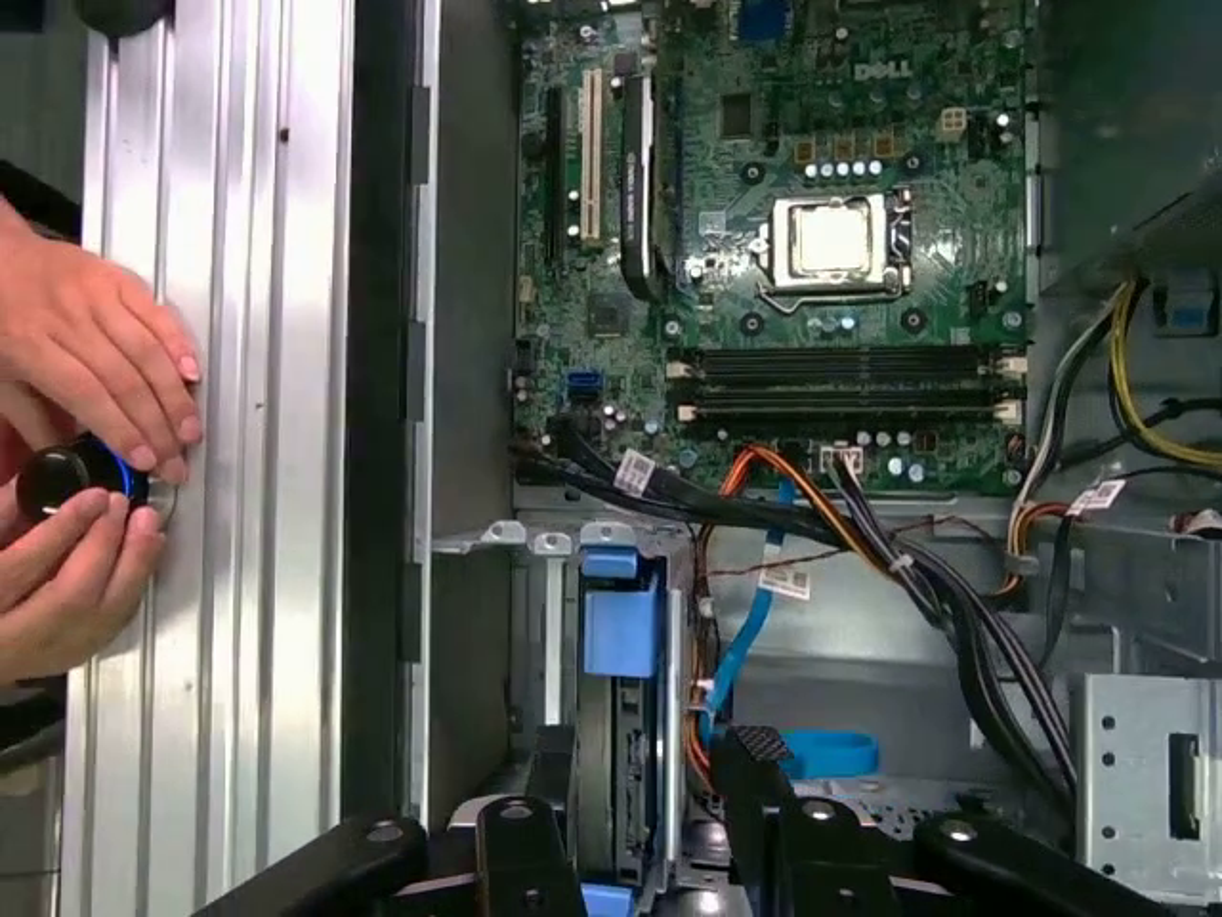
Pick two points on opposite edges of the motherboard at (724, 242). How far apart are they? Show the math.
Actual span: about 24.4 cm
Endpoints: (520, 239), (1026, 247)
Span in the image = sqrt((1026 - 520)^2 + (247 - 239)^2) = 506 px
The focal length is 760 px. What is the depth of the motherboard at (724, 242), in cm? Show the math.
Distance = focal length * actual span / span in the image = 760 * 24.4 / 506 = 36.6 cm
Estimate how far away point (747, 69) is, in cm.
37.4
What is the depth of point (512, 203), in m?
0.390
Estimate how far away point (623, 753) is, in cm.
24.1
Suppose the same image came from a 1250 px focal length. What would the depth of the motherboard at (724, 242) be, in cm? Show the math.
Distance = focal length * actual span / span in the image = 1250 * 24.4 / 506 = 60.3 cm
